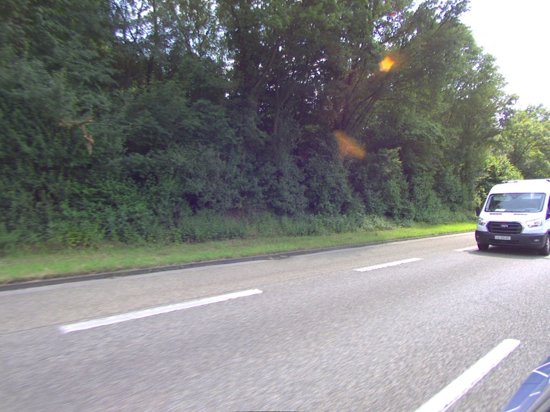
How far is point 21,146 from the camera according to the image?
8.46 m

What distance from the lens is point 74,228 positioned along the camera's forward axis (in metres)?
9.44

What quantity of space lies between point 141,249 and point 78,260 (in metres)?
1.86

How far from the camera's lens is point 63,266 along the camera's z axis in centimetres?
695

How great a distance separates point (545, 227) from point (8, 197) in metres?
15.4

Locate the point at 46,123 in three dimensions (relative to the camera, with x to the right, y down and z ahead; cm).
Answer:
(-616, -215, 909)

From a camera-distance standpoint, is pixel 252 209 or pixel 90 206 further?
pixel 252 209

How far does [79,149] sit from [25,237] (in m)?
2.64

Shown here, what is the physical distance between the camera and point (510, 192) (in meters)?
12.4

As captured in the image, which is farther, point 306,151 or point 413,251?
point 306,151

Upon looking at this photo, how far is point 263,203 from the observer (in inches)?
643

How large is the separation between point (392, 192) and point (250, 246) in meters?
13.9

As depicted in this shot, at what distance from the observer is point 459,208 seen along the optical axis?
1158 inches

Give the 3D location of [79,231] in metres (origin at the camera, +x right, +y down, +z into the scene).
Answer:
(-5.54, 0.69, 9.58)

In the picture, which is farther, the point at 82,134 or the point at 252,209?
the point at 252,209

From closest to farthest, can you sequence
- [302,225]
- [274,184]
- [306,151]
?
[302,225]
[274,184]
[306,151]

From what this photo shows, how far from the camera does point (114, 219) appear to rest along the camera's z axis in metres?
10.2

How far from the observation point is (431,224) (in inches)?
909

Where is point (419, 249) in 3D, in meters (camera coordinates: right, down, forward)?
(5.04, 1.45, 12.03)

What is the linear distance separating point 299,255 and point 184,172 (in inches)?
205

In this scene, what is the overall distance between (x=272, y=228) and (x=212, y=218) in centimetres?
254

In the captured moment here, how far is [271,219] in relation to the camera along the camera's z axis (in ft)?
48.8

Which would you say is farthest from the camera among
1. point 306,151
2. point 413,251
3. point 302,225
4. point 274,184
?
point 306,151
